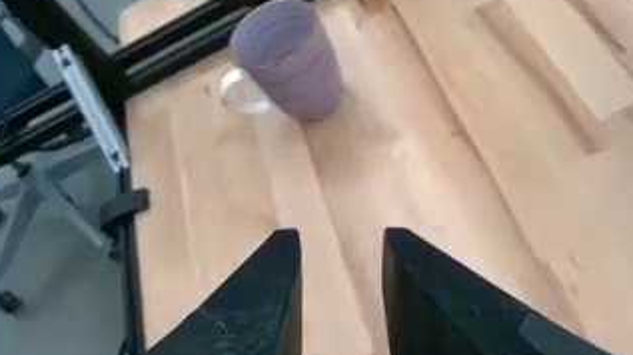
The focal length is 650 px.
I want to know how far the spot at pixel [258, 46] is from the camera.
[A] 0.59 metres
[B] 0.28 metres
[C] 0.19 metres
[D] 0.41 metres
A
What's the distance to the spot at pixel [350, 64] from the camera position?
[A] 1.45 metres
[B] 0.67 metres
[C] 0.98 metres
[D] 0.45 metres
B
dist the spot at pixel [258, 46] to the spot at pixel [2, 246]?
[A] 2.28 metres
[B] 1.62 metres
B
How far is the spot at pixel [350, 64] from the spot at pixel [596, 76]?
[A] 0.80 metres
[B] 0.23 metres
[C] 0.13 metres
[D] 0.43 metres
B
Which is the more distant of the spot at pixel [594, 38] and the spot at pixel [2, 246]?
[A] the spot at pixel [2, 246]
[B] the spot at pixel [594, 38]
A
